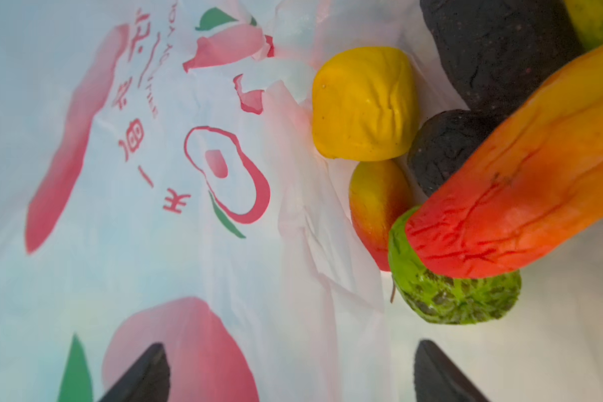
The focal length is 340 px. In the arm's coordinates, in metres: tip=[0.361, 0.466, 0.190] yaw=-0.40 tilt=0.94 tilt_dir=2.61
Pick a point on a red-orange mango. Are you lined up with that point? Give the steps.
Red-orange mango: at (563, 151)
Going straight down, the gripper lands at: (438, 260)
Gap right in the picture ≈ 0.028 m
Gap up in the picture ≈ 0.050 m
Picture right, in the arm's axes = (cos(yaw), sin(yaw)) = (cos(-0.40), sin(-0.40)) = (0.921, -0.389)
Picture up, in the arm's axes = (-sin(yaw), cos(yaw)) = (0.389, 0.921)
Move = gap right × picture right + gap up × picture up = 0.028 × (0.921, -0.389) + 0.050 × (0.389, 0.921) = (0.045, 0.035) m
Target = tip + move = (0.361, 0.466) + (0.045, 0.035) = (0.406, 0.501) m
Distance to move = √(0.045² + 0.035²) = 0.057 m
Lined up (within 0.02 m)? 0.057 ≥ 0.02, so no
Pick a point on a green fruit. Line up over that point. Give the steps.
Green fruit: at (453, 291)
Going straight down, the gripper lands at: (438, 260)
Gap right in the picture ≈ -0.006 m (measured parallel to the ground, though from here the point appears right of the landing spot)
Gap up in the picture ≈ -0.035 m
Picture right, in the arm's axes = (cos(yaw), sin(yaw)) = (cos(-0.40), sin(-0.40)) = (0.921, -0.389)
Picture up, in the arm's axes = (-sin(yaw), cos(yaw)) = (0.389, 0.921)
Move = gap right × picture right + gap up × picture up = -0.006 × (0.921, -0.389) + (-0.035) × (0.389, 0.921) = (-0.019, -0.030) m
Target = tip + move = (0.361, 0.466) + (-0.019, -0.030) = (0.342, 0.436) m
Distance to move = √((-0.019)² + (-0.030)²) = 0.036 m
Lined up to begin with (within 0.02 m)? 0.036 ≥ 0.02, so no
